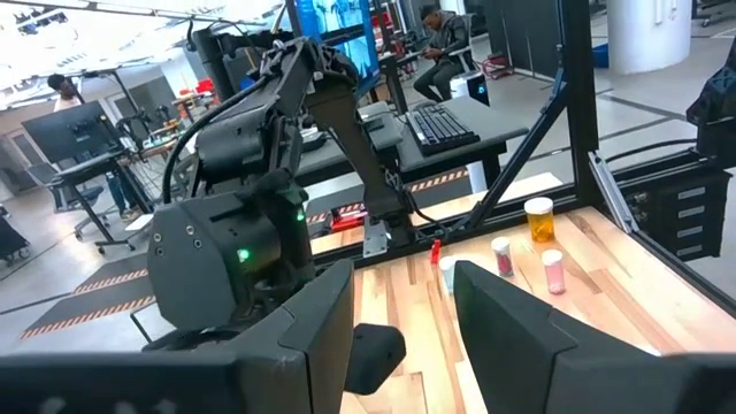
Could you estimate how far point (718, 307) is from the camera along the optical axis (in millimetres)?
431

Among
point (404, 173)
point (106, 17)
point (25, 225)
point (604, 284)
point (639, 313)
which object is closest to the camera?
point (639, 313)

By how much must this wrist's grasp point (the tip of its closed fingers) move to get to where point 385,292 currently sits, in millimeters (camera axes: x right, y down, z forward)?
(15, 124, 541)

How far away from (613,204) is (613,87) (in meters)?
3.67

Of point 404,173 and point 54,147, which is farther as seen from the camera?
point 54,147

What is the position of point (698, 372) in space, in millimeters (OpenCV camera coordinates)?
(31, 15, 35)

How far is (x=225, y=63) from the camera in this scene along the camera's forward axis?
0.95 meters

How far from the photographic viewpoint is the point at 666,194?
26.04 inches

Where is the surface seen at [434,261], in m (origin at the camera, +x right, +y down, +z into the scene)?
(0.115, 0.094, 0.681)

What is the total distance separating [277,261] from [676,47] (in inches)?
177.34

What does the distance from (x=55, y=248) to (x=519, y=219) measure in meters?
5.77

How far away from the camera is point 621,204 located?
0.60m

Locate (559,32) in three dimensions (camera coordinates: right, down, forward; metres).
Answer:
(0.288, -0.272, 0.564)

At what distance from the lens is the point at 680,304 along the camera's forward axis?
1.474 feet

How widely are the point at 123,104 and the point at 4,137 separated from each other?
1418 mm

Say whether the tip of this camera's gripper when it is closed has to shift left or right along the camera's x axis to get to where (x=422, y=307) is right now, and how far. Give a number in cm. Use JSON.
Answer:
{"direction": "right", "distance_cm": 7.1}

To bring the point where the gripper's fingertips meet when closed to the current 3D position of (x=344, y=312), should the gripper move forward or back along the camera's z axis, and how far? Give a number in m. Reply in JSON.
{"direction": "back", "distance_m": 0.024}

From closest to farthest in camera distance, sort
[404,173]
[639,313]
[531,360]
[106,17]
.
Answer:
[531,360] → [639,313] → [404,173] → [106,17]

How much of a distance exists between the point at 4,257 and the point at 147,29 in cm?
316.8

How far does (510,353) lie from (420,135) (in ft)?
3.43

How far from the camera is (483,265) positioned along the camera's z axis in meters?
0.64

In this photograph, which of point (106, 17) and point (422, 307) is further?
point (106, 17)

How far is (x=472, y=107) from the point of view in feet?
4.08

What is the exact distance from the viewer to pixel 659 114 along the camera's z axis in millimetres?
2764

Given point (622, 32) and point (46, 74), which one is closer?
point (622, 32)

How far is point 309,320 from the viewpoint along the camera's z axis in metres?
0.07

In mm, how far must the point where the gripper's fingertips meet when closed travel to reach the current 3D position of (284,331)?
52
